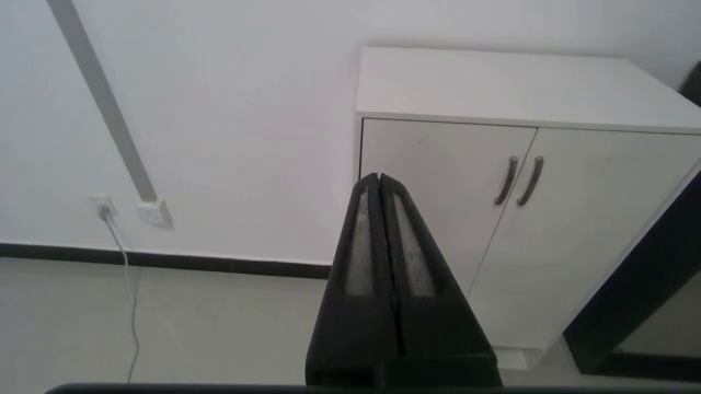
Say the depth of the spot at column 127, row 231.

Roughly 103.1 centimeters.

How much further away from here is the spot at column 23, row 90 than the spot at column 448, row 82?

Roughly 21.7 centimeters.

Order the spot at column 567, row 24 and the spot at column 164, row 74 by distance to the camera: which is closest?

The spot at column 567, row 24.

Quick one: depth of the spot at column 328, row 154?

Roughly 82.3 centimeters.

